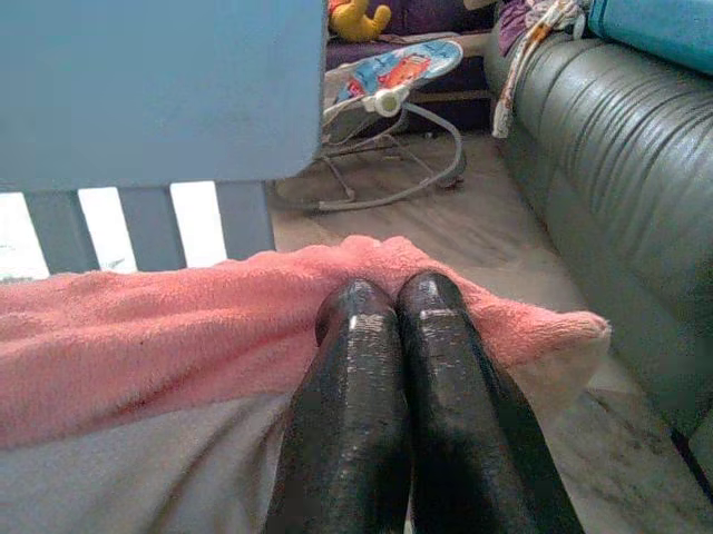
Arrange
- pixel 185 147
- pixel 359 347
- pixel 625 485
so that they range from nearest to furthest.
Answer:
pixel 359 347
pixel 185 147
pixel 625 485

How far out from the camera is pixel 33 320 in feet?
0.360

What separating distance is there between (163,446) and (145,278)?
1.90 inches

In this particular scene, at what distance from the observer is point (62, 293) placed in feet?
0.400

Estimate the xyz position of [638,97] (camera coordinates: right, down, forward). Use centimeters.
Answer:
(37.0, -22.6, 60.0)

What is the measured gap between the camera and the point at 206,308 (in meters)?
0.109

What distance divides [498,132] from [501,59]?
197 millimetres

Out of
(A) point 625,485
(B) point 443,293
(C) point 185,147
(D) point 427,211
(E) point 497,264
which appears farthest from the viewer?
(D) point 427,211

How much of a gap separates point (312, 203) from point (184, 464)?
1.192 meters

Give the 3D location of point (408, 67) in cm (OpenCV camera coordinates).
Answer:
(14.2, -59.0, 133.3)

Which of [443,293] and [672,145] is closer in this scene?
[443,293]

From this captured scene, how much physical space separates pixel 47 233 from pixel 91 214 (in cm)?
4.3

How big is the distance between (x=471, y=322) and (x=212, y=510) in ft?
0.200

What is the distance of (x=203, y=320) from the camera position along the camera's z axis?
10.2 cm

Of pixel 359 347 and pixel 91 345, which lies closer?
pixel 359 347

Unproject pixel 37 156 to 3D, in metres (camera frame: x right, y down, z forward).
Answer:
(-0.278, -0.096, 0.386)

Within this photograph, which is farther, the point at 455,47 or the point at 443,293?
the point at 455,47

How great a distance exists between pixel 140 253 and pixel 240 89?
0.180 metres

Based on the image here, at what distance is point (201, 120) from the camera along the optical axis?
1.206 ft

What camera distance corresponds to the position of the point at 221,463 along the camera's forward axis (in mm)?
91

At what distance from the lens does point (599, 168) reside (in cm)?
64.6

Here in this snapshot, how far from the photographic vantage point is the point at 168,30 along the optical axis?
1.103 feet

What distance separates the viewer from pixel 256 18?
1.085 feet
